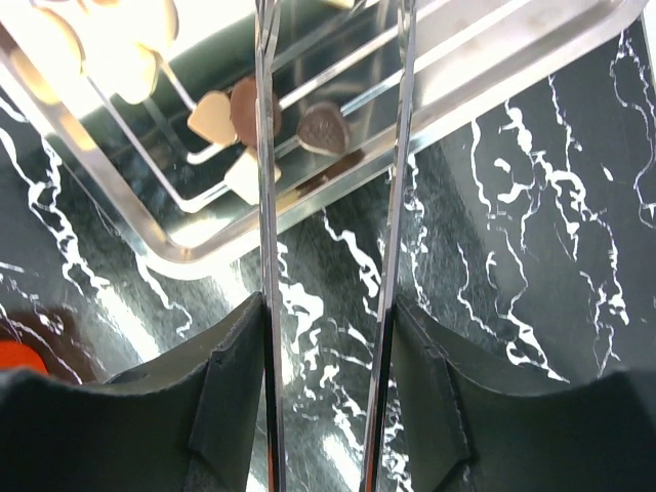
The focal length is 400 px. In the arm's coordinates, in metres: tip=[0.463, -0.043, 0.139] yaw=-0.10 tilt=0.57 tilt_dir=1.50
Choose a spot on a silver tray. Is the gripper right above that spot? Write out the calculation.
Silver tray: pixel (154, 179)
Going straight down, the gripper lands at: (333, 223)
Error right in the picture ~ -0.117 m
Error up in the picture ~ 0.031 m
Picture right, in the arm's axes = (cos(yaw), sin(yaw)) = (cos(-0.10), sin(-0.10)) = (0.995, -0.100)
Picture up, in the arm's axes = (-sin(yaw), cos(yaw)) = (0.100, 0.995)
Move = error right * picture right + error up * picture up = -0.117 * (0.995, -0.100) + 0.031 * (0.100, 0.995) = (-0.113, 0.043) m
Target = tip + move = (0.463, -0.043) + (-0.113, 0.043) = (0.350, 0.000) m
Length of the move = sqrt((-0.113)**2 + 0.043**2) = 0.121 m
Lined up (within 0.02 m)? 0.121 >= 0.02, so no
